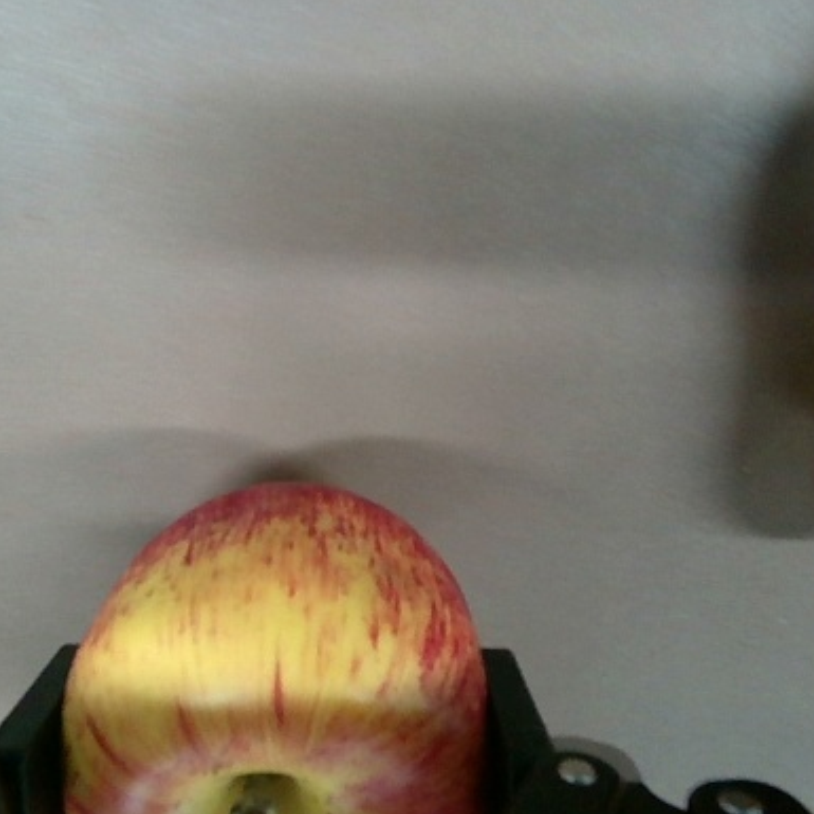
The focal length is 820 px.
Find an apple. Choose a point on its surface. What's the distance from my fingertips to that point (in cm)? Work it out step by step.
Where the fingertips would meet: pixel (285, 708), depth ≈ 16.4 cm
Apple: pixel (275, 700), depth ≈ 11.1 cm
Ahead = object depth − fingertip depth = 11.1 − 16.4 = -5.3 cm
Right of the fingertips ≈ 0.2 cm
Down from the fingertips ≈ -2.1 cm
Straight-line distance = √(ahead² + right² + down²) = √((-5.3)² + 0.2² + (-2.1)²) = 5.7 cm
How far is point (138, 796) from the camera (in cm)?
11.5
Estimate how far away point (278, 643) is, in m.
0.11
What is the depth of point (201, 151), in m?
0.16
